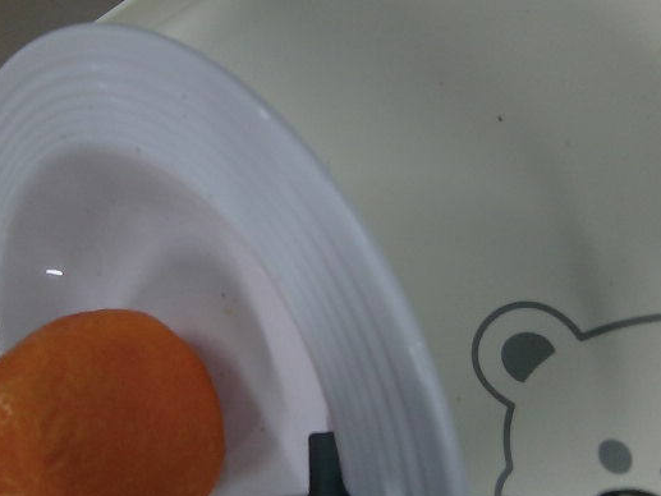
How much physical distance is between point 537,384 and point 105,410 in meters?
0.130

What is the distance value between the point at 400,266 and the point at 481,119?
0.181 ft

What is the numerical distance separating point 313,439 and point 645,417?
10.3 centimetres

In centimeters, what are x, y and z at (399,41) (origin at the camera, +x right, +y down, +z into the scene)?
(2.3, -6.9, 20.1)

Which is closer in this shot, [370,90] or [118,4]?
[370,90]

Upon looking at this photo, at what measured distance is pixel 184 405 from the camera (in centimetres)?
18.5

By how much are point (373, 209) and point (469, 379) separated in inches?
2.60

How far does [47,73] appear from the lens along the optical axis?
6.43 inches

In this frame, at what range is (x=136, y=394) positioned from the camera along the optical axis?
0.567 ft

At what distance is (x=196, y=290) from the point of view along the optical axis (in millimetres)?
196

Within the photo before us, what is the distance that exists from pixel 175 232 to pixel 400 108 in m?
0.086

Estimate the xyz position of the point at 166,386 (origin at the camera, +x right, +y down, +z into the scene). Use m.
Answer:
(-0.051, 0.043, 0.182)

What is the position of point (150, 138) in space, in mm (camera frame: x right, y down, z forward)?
(-45, -27, 148)

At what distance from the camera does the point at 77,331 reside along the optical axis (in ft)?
0.569

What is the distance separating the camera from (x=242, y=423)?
0.658ft

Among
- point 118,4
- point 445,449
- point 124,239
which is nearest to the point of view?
point 445,449

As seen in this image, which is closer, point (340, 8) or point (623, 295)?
point (623, 295)

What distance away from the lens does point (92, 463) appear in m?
0.155

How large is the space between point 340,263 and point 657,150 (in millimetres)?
109

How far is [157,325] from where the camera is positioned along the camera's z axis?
193 mm

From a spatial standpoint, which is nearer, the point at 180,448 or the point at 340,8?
the point at 180,448

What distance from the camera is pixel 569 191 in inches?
7.09

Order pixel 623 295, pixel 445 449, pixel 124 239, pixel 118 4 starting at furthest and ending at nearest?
pixel 118 4 > pixel 124 239 > pixel 623 295 > pixel 445 449
